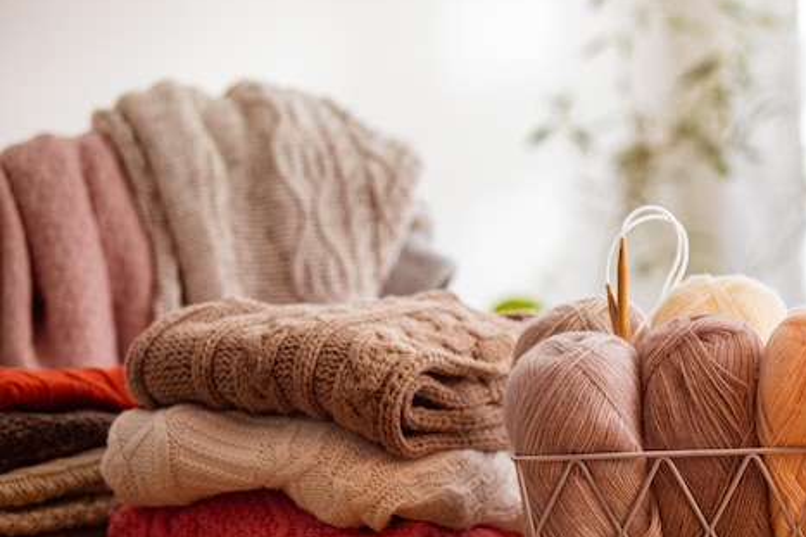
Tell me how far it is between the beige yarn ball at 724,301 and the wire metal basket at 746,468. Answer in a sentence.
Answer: The wire metal basket at 746,468 lies at a distance from the beige yarn ball at 724,301 of about 12.6 cm.
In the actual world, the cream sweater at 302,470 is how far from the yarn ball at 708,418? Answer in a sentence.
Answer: The Euclidean distance from the cream sweater at 302,470 to the yarn ball at 708,418 measures 26.0 cm.
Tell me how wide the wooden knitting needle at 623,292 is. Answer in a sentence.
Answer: For the wooden knitting needle at 623,292, the width is 0.6 cm.
